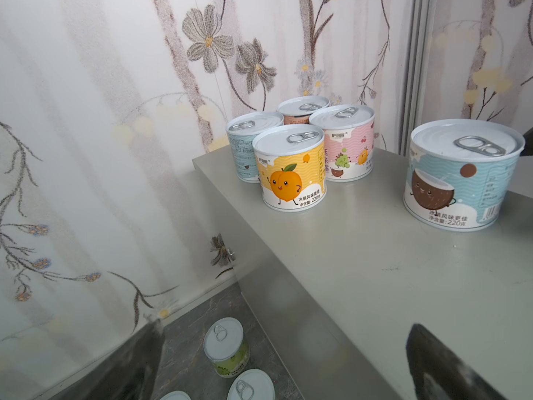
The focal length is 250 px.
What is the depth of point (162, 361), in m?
0.51
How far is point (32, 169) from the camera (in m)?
0.39
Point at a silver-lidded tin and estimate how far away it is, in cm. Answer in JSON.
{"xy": [464, 152], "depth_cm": 18.0}
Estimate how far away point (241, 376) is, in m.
0.40
